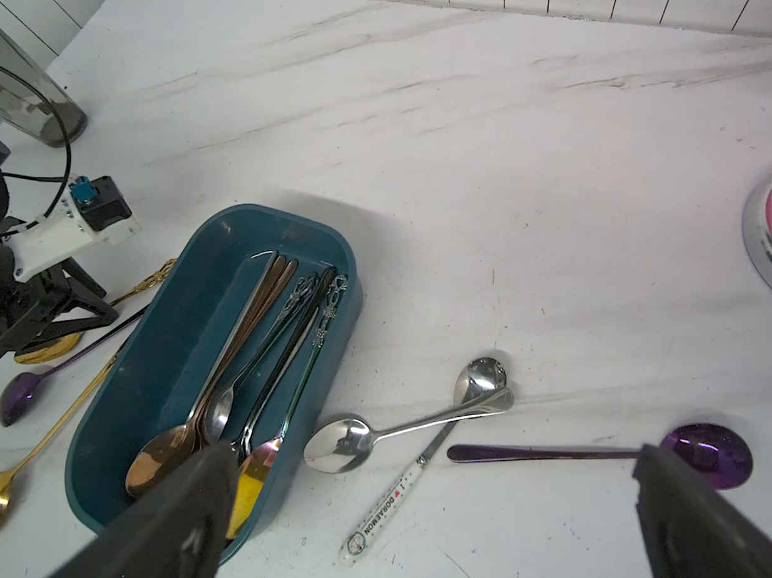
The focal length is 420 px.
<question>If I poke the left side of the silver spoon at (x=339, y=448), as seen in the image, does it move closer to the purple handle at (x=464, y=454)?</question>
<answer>yes</answer>
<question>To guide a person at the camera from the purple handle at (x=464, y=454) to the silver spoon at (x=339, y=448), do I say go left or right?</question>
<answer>left</answer>
